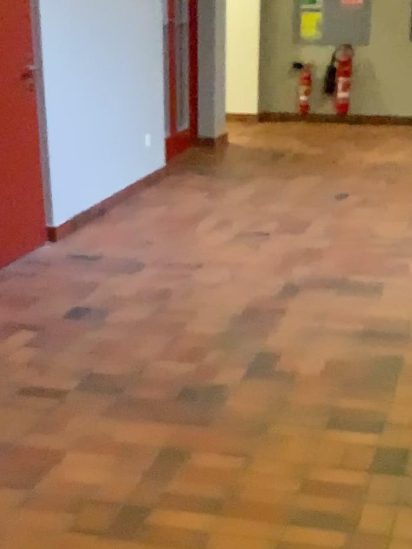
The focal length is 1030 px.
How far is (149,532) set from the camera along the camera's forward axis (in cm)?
292

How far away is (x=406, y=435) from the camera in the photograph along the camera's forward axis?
353 cm

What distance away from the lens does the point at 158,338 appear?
451 centimetres

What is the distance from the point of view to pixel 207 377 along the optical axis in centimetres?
407

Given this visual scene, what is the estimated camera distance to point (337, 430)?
3.58m
